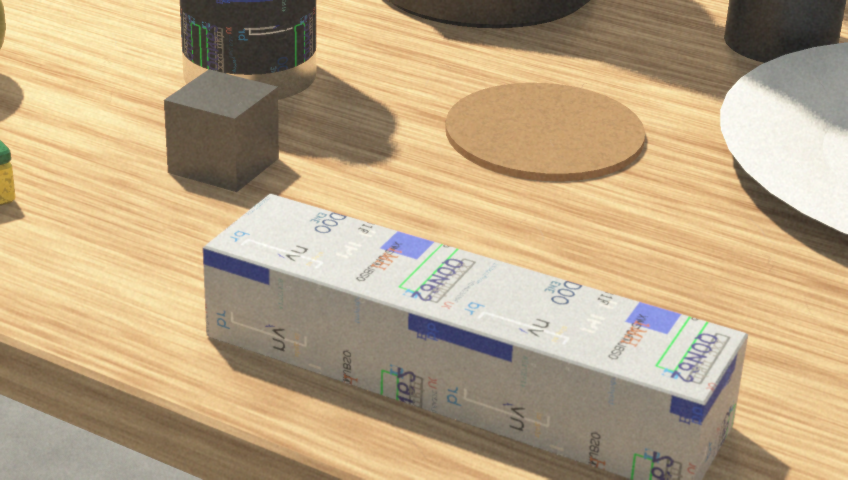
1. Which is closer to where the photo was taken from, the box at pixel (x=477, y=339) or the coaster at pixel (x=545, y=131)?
the box
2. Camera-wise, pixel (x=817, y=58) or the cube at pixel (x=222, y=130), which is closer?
the cube at pixel (x=222, y=130)
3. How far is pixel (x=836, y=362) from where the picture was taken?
roughly 61.5 centimeters
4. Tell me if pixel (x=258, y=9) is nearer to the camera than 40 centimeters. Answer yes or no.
no
